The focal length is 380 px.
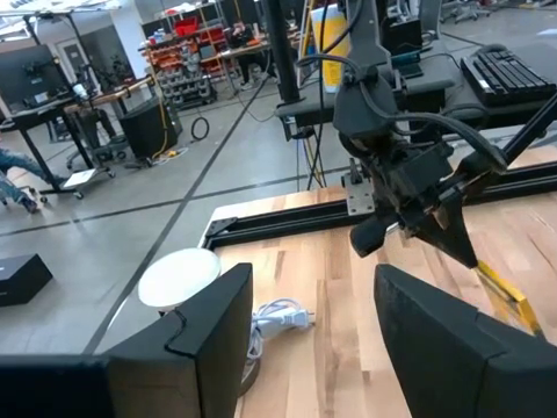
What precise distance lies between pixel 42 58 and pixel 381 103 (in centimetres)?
417.2

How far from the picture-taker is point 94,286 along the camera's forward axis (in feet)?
7.96

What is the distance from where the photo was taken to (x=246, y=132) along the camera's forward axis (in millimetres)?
4419

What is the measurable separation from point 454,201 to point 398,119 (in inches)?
4.36

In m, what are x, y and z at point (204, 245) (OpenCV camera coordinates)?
(-0.148, 0.073, 0.755)

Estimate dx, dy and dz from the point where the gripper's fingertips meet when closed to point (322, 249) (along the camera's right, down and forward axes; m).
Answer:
(0.068, 0.052, 0.565)

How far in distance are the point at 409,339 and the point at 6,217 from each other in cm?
493.5

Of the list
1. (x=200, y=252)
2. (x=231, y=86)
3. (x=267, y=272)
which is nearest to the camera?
(x=200, y=252)

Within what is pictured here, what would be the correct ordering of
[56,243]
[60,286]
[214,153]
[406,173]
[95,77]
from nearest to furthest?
[406,173] → [60,286] → [56,243] → [214,153] → [95,77]

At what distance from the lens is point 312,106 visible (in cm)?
102.0

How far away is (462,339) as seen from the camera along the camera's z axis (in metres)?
0.06

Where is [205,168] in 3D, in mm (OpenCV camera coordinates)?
(-725, -399, 3768)

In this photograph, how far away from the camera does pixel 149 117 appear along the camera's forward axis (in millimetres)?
4295

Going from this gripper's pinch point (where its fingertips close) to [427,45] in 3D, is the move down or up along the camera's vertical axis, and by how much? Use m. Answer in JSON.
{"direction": "up", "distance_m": 0.542}

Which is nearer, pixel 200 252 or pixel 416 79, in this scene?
pixel 200 252

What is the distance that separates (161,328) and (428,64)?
1.14m

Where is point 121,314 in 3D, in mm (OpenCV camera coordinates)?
(-873, 584, 2075)

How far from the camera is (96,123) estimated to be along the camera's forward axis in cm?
473.4

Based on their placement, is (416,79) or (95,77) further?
(95,77)

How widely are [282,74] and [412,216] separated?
76.9 cm

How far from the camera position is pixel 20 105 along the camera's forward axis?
350.0 cm

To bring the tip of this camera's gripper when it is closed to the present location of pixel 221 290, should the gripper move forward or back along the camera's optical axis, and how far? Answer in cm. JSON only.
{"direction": "back", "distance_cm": 2.3}

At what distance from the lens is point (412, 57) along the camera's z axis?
3.472ft

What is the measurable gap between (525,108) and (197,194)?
107.86 inches

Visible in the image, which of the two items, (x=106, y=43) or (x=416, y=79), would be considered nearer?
(x=416, y=79)

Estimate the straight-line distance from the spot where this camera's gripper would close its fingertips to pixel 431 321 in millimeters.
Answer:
41

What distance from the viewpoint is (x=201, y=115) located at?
18.250ft
